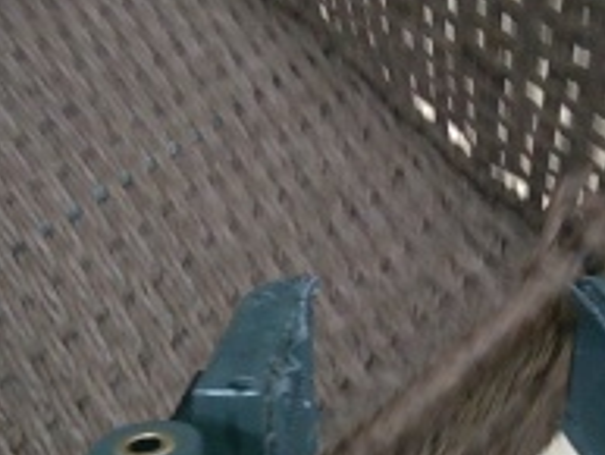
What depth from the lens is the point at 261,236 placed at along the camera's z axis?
0.863ft

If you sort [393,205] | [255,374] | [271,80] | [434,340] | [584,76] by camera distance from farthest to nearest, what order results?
1. [271,80]
2. [393,205]
3. [434,340]
4. [584,76]
5. [255,374]

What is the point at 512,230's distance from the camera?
251 millimetres

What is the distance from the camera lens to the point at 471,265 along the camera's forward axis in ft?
0.806

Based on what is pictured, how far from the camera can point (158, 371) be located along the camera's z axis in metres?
0.237

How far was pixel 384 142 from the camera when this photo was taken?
28.2 centimetres

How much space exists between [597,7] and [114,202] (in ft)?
0.618

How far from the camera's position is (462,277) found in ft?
0.797

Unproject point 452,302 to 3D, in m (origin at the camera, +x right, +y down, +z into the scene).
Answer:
(0.054, 0.027, 0.238)

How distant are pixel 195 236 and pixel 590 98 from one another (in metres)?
0.149

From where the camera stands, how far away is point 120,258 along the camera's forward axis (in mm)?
265

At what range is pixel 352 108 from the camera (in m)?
0.294

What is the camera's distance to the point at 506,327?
0.316ft

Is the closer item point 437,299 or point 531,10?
point 531,10

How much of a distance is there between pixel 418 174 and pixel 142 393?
132 millimetres

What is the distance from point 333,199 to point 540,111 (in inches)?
3.35

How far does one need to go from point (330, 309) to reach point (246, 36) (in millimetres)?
147

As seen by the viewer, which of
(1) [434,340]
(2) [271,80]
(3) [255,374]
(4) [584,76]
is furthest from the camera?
(2) [271,80]

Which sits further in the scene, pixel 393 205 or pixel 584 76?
pixel 393 205

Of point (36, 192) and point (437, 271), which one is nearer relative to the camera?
point (437, 271)

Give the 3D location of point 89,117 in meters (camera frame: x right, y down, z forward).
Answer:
(-0.089, -0.046, 0.308)

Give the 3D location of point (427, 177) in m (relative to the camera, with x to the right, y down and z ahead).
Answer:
(0.050, -0.020, 0.270)
